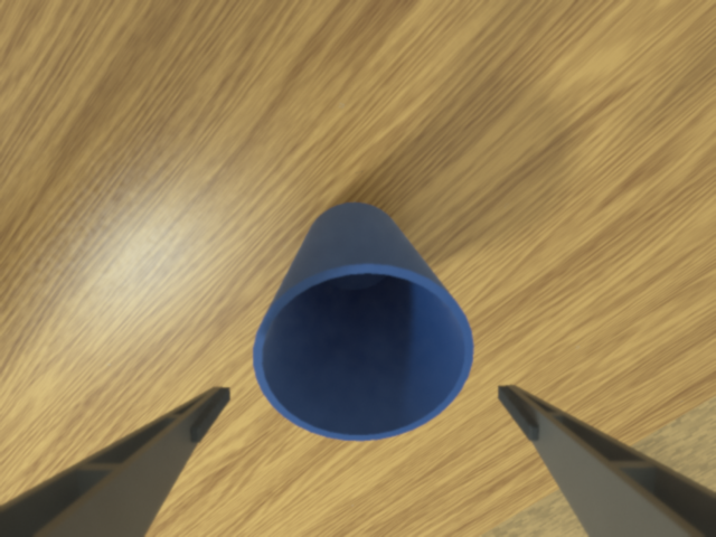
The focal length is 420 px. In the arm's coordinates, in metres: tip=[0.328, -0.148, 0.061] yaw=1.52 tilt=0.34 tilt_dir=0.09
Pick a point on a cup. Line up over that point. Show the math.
Cup: pixel (361, 332)
Spot straight below the gripper: (351, 242)
Error right in the picture ~ 0.004 m
Error up in the picture ~ -0.032 m
Picture right, in the arm's axes = (cos(yaw), sin(yaw)) = (cos(1.52), sin(1.52)) = (0.051, 0.999)
Picture up, in the arm's axes = (-sin(yaw), cos(yaw)) = (-0.999, 0.051)
Move = error right * picture right + error up * picture up = 0.004 * (0.051, 0.999) + (-0.032) * (-0.999, 0.051) = (0.032, 0.002) m
Goal = tip + move = (0.328, -0.148) + (0.032, 0.002) = (0.360, -0.146) m
Distance to move = sqrt(0.032**2 + 0.002**2) = 0.032 m
Lined up before the move (within 0.02 m)? 0.032 >= 0.02, so no
